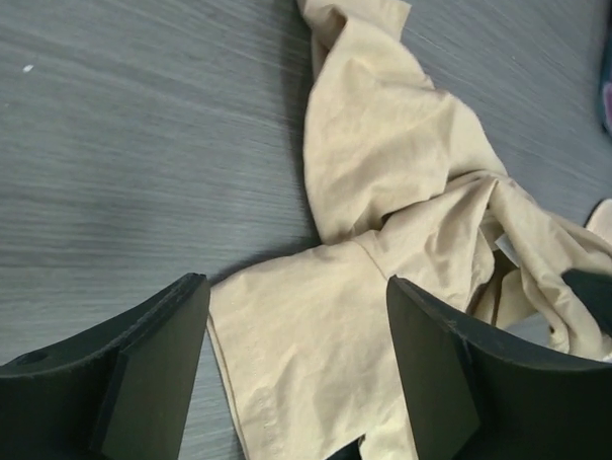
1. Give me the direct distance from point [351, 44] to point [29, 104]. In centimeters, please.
17.8
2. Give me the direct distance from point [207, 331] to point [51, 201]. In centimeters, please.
11.0
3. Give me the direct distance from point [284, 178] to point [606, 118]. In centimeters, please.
57.7
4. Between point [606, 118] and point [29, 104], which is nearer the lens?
point [29, 104]
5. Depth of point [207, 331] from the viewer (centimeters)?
23.7
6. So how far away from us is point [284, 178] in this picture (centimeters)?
25.7
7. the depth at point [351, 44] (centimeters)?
24.8
